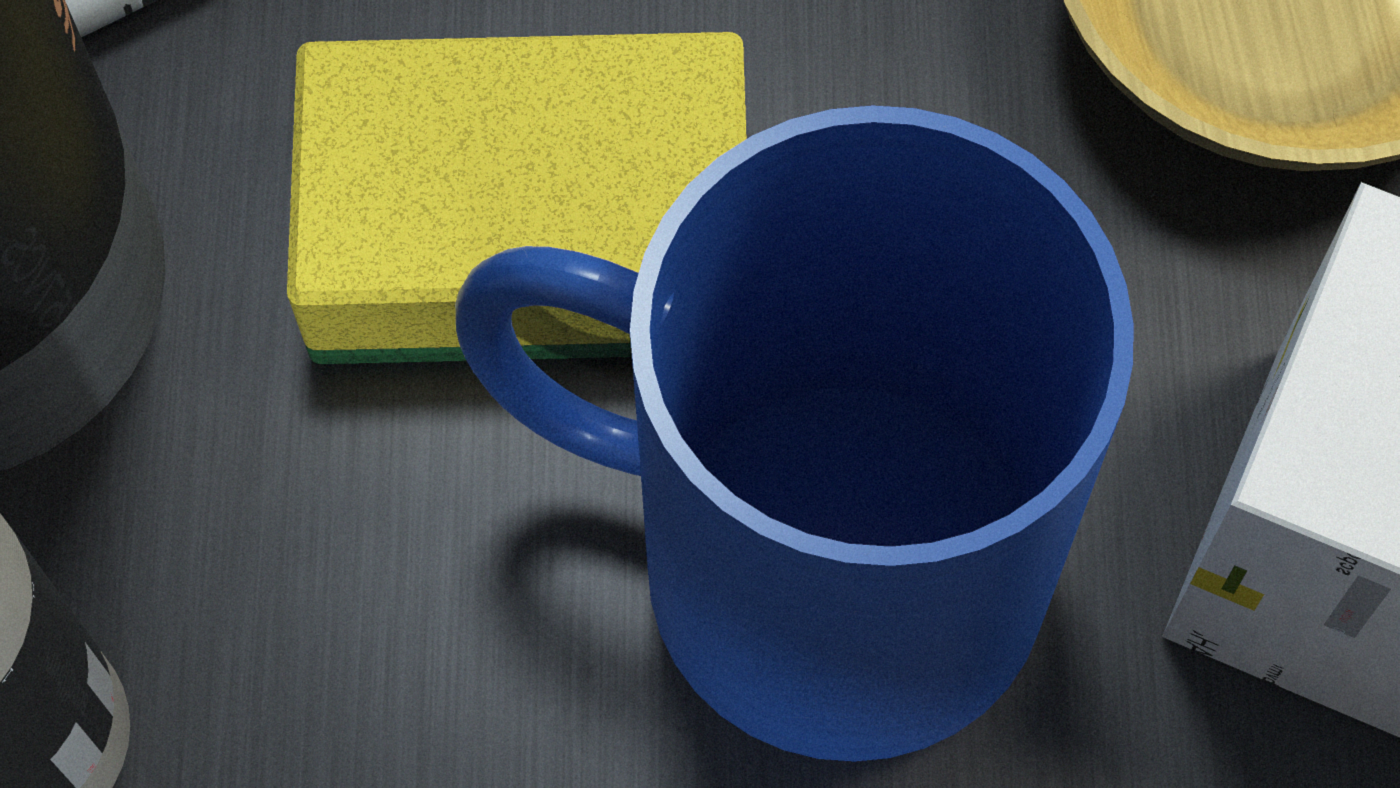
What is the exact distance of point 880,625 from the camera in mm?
420

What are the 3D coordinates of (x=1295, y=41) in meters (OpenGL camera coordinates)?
(0.125, 0.074, -0.553)

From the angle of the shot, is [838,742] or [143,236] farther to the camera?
[143,236]

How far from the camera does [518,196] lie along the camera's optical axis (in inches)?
20.05

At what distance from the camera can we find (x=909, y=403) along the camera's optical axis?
522mm

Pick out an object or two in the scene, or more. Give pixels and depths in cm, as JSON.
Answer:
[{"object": "mug", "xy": [844, 410], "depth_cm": 52.1}]

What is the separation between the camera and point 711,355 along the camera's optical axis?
18.85 inches

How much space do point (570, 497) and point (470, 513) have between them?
0.065 ft

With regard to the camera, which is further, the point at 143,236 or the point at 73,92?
the point at 143,236

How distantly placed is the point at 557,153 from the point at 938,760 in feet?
0.45

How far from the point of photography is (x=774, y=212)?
443mm

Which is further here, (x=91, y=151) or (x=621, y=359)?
(x=621, y=359)

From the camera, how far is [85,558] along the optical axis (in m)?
0.51

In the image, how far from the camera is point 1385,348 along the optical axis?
0.45 meters

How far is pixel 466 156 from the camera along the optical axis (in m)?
0.51

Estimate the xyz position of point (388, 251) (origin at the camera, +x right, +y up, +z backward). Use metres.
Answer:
(-0.060, 0.027, -0.505)

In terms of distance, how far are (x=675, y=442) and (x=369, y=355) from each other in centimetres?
14.1

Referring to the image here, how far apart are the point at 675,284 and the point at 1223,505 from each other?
4.45 inches
